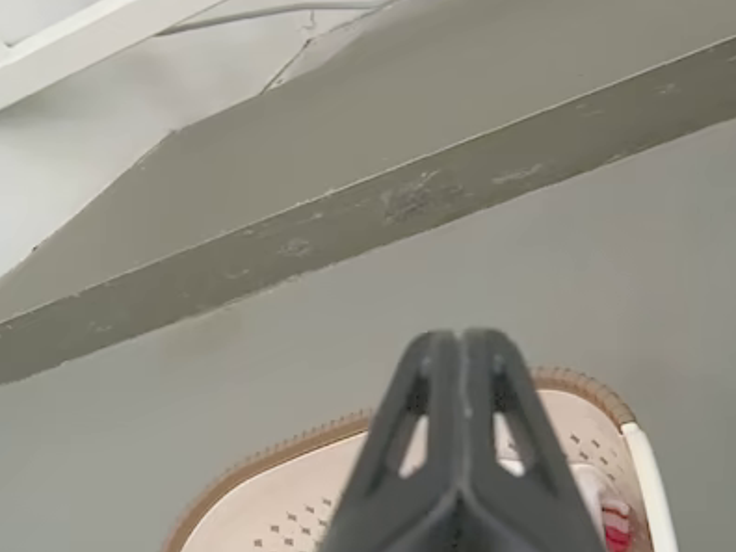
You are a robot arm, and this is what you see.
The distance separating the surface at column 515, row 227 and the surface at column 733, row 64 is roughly 21.3 centimeters.
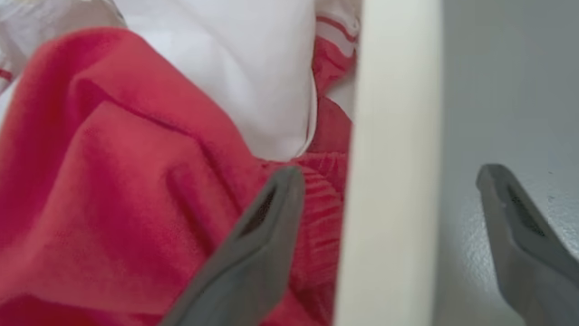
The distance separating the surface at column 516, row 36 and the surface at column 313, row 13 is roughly 10.3 centimeters.
